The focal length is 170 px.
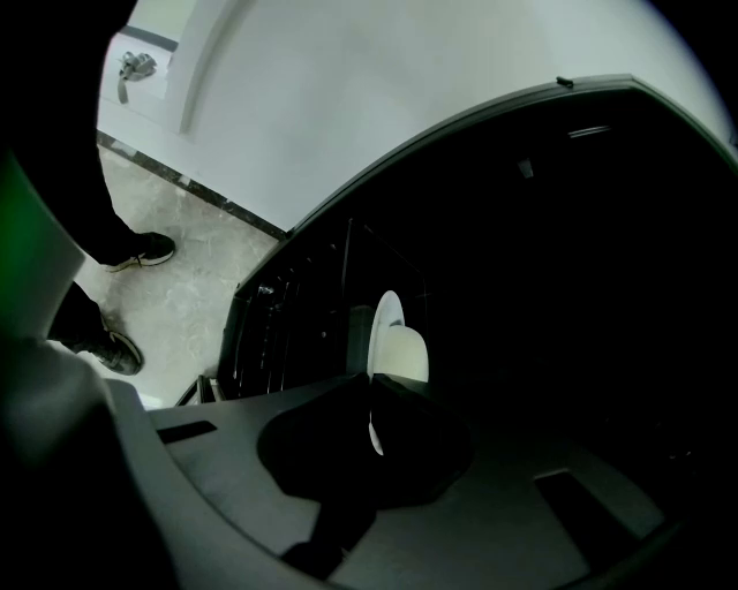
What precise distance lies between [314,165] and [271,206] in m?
0.26

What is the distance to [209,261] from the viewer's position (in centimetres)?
50.9

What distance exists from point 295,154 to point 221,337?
64.0cm

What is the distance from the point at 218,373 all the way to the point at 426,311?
2.178 feet

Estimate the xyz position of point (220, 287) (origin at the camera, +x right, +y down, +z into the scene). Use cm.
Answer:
(-55.8, -1.8, 53.0)

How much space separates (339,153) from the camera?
0.41m

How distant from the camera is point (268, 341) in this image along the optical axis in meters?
0.55

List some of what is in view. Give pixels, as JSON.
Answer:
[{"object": "round white plate", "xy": [390, 308]}]

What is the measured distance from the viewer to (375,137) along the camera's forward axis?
0.36 m

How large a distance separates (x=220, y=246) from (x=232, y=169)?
0.962 feet

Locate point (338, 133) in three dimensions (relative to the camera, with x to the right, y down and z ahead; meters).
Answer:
(-0.085, -0.410, 0.353)

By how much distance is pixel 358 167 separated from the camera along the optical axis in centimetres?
44.3

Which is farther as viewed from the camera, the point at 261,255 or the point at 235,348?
the point at 261,255

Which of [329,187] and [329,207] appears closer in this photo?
[329,207]

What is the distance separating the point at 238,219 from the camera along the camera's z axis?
2.028ft

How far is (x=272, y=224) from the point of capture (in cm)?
65.6

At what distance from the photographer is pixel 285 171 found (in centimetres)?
44.6

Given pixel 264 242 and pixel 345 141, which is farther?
pixel 264 242
